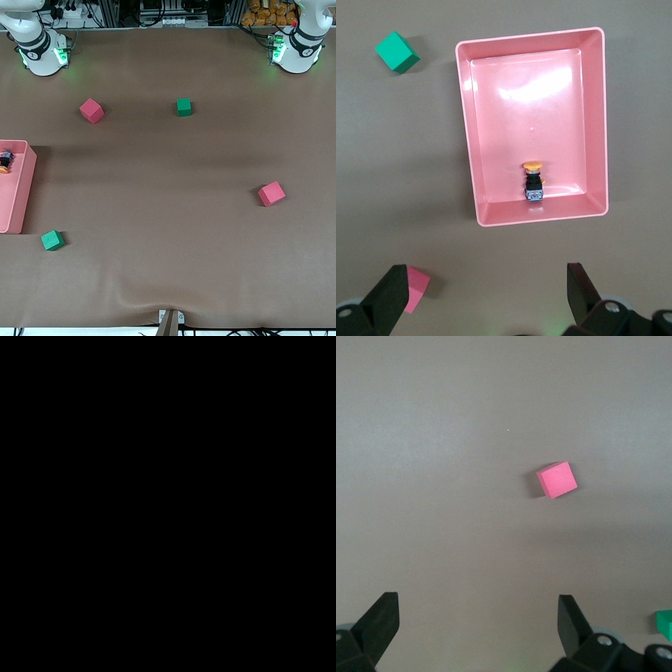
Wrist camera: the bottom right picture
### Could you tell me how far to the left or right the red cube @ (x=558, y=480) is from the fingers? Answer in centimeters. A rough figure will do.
Should be 14 cm right.

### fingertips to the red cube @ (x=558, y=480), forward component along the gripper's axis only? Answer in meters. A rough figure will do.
Approx. 0.41 m.

